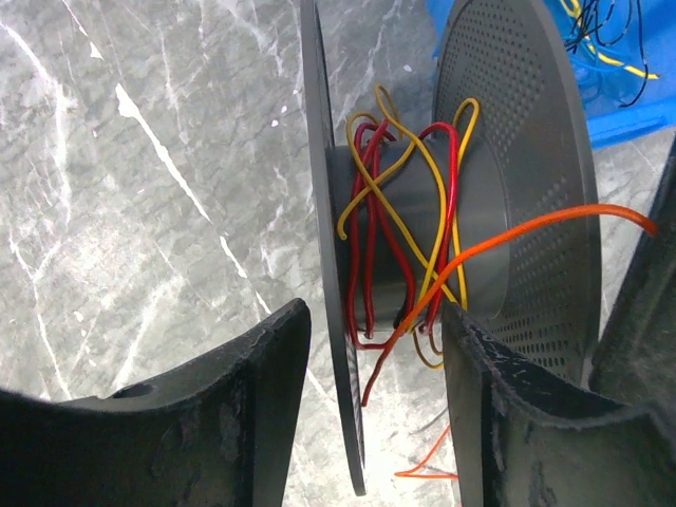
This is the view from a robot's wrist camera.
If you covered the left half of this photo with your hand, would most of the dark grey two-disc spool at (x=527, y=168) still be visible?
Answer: yes
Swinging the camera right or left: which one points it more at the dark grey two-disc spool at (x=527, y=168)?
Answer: right
